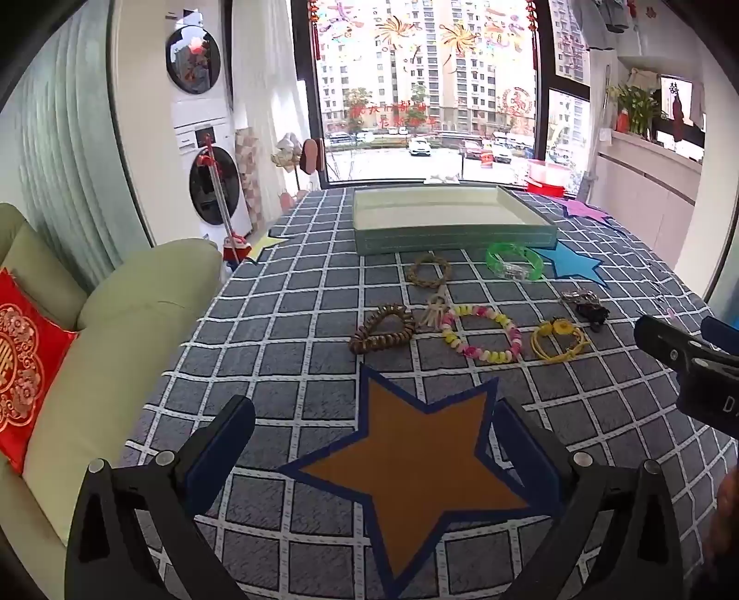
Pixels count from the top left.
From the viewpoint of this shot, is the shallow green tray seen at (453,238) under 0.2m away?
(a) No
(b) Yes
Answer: a
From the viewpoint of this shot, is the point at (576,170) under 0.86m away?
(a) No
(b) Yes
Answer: a
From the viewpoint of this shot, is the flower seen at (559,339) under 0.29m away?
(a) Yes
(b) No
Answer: a
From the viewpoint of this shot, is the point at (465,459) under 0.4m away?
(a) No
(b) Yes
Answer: b
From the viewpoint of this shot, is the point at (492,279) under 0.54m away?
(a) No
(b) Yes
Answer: b
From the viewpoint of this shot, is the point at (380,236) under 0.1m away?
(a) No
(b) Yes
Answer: a
